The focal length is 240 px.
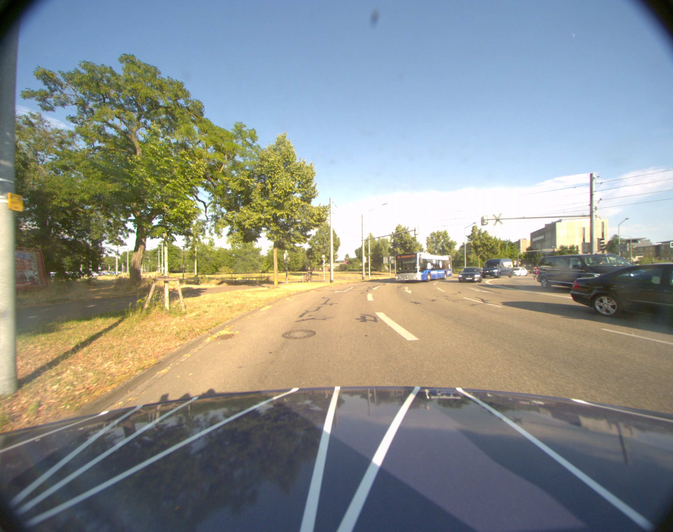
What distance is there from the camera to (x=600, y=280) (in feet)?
21.8

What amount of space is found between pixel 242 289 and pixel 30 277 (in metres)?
10.2

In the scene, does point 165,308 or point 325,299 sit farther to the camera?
point 325,299

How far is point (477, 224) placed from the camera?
147 feet

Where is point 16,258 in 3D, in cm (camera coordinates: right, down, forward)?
(-1401, -45, 1031)

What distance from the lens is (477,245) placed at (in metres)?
47.5

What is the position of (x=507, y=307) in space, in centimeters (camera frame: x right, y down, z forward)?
(657, 152, 915)

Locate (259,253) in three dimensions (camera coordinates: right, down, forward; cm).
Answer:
(-2074, -396, 6280)

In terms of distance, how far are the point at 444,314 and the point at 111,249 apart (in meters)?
26.7

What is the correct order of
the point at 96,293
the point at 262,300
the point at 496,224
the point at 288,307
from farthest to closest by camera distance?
the point at 496,224 → the point at 96,293 → the point at 262,300 → the point at 288,307

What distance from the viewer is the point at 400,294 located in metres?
14.5

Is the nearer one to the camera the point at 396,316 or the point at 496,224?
the point at 396,316

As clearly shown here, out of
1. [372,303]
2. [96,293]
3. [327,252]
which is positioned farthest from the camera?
[327,252]

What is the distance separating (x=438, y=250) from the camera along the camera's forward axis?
150ft

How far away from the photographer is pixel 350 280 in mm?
33195

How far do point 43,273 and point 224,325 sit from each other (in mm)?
12643

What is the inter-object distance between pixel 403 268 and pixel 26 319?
24776 mm

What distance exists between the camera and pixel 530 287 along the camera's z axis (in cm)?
1730

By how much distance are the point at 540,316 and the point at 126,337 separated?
11.6 meters

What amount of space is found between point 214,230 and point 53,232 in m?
10.9

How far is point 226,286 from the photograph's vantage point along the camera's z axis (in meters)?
22.5

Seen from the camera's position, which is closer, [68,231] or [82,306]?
[82,306]

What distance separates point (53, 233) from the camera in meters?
16.9
